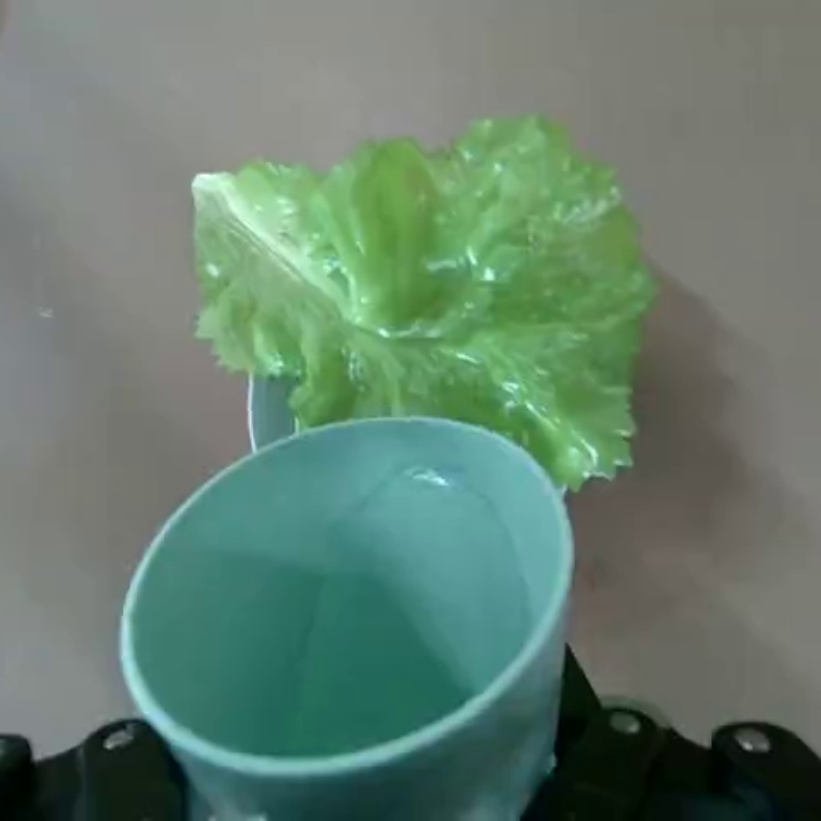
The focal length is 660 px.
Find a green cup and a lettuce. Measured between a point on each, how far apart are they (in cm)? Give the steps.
Green cup: at (351, 599), depth ≈ 15.2 cm
Lettuce: at (438, 283), depth ≈ 19.4 cm
Gap across the image ≈ 8.3 cm
Depth gap = 19.4 − 15.2 = 4.2 cm
Total distance = √(gap across the image² + depth gap²) = √(8.3² + 4.2²) = 9.3 cm
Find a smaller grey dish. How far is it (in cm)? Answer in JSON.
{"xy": [269, 411], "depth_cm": 23.3}
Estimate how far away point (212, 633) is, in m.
0.126
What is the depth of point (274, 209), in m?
0.208
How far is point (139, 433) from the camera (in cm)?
31.6
